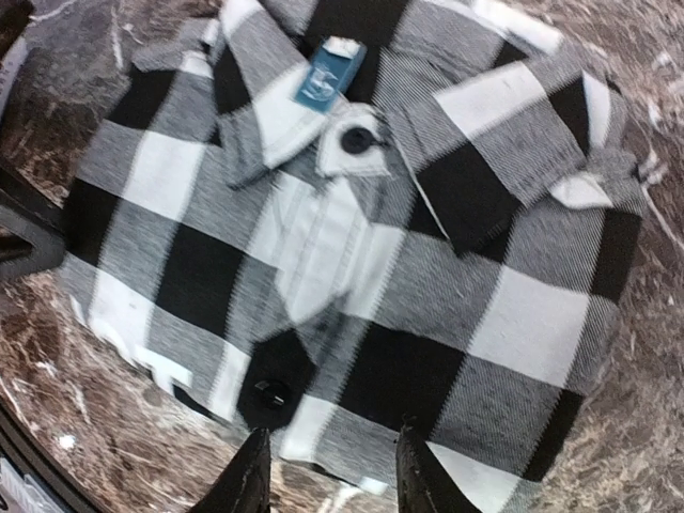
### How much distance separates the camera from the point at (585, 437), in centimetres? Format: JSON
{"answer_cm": 13.5}

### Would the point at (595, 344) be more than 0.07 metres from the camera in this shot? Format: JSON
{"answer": true}

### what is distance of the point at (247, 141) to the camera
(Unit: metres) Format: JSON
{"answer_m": 0.138}

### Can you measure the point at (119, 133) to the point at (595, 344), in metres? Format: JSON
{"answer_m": 0.229}

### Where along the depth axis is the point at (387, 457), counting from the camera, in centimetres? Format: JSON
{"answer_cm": 12.0}

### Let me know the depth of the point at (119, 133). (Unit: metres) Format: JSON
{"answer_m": 0.157}

